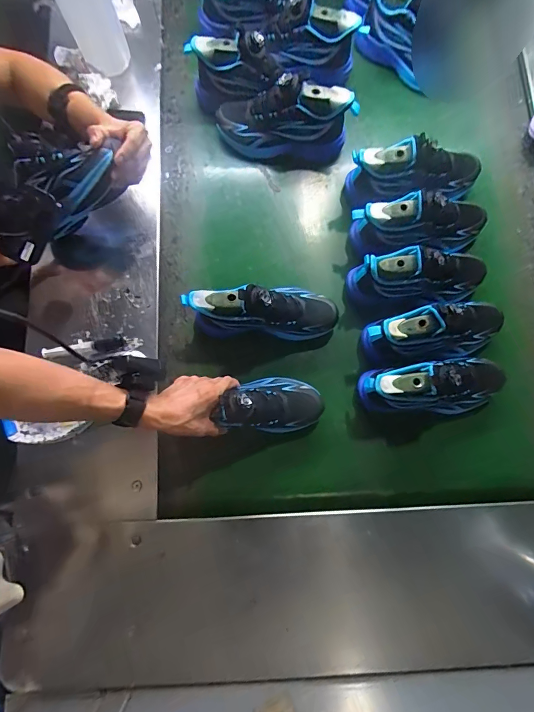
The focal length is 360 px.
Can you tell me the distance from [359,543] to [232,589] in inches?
8.61

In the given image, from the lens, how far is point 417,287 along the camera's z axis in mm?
637

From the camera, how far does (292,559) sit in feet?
1.954

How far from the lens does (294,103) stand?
0.654 m

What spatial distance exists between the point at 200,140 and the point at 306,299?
0.416 metres

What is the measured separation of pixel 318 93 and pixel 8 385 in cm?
67.7

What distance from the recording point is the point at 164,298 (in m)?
0.686

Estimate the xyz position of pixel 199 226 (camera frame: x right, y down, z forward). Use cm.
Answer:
(-13.8, -26.3, 73.9)

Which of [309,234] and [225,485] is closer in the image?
[225,485]

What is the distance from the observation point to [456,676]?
56.7 centimetres

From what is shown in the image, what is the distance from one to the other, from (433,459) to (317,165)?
635 mm

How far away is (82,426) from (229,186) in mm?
546

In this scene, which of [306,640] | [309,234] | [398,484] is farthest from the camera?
[309,234]

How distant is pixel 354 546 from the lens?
0.594 metres

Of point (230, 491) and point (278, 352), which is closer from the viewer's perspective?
point (230, 491)

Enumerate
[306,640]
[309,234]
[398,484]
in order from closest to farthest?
[306,640] < [398,484] < [309,234]

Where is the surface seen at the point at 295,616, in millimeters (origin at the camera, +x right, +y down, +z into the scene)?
(46, 411, 574)

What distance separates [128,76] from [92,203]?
1.233 feet

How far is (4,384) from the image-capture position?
0.376 meters

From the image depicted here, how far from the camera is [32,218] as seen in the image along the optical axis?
499 millimetres

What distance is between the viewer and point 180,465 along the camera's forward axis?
64.8 cm

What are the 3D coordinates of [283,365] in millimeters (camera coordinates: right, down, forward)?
(32, 18, 694)
